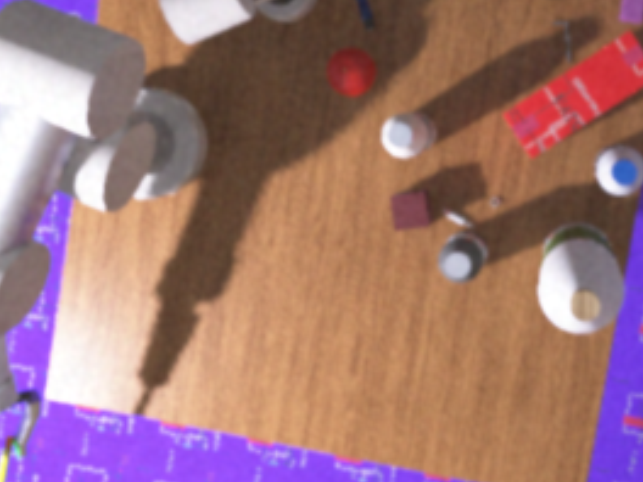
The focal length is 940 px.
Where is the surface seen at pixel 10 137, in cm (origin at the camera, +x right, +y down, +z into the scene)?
(-30.4, -10.5, 99.6)

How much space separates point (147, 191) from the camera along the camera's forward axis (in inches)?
49.84

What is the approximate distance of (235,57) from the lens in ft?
4.097

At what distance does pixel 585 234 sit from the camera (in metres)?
1.053

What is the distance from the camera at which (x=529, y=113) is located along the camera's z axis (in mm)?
1065

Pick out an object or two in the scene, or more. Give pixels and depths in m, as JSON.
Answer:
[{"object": "bottle", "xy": [463, 256], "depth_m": 1.098}]

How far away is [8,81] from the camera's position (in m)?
0.962

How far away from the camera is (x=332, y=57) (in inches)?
46.23

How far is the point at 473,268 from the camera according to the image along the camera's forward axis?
1.118 metres

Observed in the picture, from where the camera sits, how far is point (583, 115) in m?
1.050

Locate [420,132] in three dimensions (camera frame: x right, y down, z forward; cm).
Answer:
(11.7, -12.8, 110.4)
